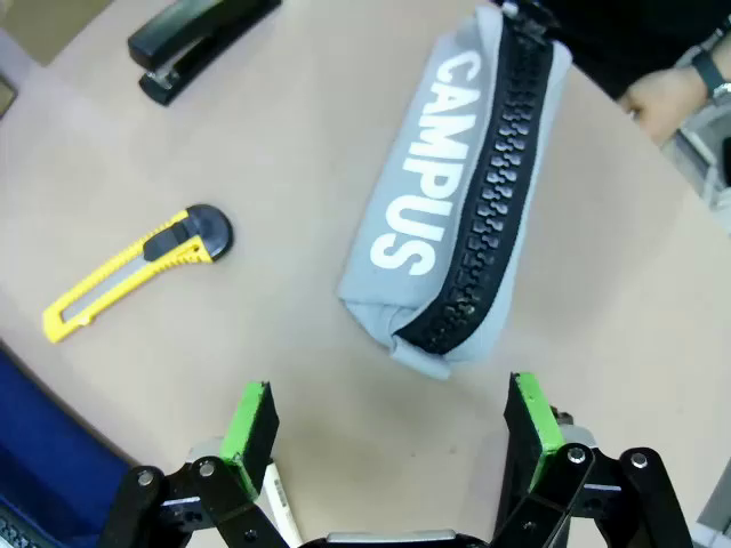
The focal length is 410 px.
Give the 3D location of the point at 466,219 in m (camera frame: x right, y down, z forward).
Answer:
(0.044, -0.028, 0.176)

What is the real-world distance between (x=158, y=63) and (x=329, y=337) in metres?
0.199

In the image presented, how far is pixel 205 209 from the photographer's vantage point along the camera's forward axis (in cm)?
23.4

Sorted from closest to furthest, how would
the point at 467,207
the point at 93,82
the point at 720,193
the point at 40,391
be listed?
the point at 467,207
the point at 40,391
the point at 93,82
the point at 720,193

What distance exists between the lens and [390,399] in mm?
243

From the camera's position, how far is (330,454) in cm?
23.6

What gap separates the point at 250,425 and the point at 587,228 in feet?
0.861

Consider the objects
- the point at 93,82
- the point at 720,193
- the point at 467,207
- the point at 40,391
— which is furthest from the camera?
the point at 720,193

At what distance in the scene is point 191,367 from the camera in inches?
9.12

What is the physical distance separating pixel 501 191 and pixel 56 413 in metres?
0.288

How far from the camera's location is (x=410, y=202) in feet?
0.797

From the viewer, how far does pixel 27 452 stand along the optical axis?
6.62 inches

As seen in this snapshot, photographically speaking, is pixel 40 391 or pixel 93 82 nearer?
pixel 40 391

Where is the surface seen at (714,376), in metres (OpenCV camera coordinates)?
(0.319, 0.085, 0.276)

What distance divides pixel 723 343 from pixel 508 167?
31.2 centimetres

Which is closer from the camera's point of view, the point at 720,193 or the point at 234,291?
the point at 234,291

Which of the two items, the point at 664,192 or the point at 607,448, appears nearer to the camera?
the point at 607,448

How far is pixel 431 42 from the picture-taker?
27.1 centimetres

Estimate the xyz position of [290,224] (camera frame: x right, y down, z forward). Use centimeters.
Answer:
(-4.5, -3.5, 24.7)

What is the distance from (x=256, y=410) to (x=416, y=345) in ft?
0.314

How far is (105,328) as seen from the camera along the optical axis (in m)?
0.227

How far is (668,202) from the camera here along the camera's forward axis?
284mm

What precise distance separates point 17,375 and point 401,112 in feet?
1.040
